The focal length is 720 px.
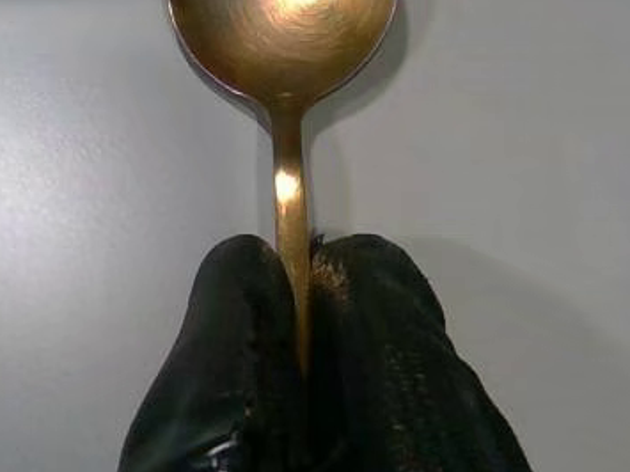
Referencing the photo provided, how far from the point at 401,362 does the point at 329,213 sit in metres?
0.046

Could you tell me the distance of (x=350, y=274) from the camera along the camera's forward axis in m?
0.085

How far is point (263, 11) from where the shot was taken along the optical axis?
104mm

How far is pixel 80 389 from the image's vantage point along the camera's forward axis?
0.338ft

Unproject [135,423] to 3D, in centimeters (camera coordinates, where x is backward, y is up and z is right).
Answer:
(-6.7, -1.8, -1.7)

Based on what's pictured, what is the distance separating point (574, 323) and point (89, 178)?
7.8cm

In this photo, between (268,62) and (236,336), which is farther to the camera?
(268,62)

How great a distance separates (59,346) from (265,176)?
4.0 cm

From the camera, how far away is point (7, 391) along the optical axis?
102 millimetres

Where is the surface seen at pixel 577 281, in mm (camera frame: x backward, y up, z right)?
(-115, -7, 40)

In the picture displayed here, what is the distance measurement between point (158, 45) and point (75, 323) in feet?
0.153

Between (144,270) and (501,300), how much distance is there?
55mm

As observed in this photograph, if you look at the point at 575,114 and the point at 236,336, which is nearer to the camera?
the point at 236,336

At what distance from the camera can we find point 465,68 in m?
0.120

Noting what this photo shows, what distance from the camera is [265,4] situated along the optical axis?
104 mm

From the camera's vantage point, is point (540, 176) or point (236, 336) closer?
point (236, 336)

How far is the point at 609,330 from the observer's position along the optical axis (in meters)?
0.114

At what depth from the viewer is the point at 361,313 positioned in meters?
0.078

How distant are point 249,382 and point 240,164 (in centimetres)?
5.0

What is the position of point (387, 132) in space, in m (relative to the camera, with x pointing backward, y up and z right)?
(-0.117, 0.017, 0.012)

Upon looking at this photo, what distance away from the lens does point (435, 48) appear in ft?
0.394
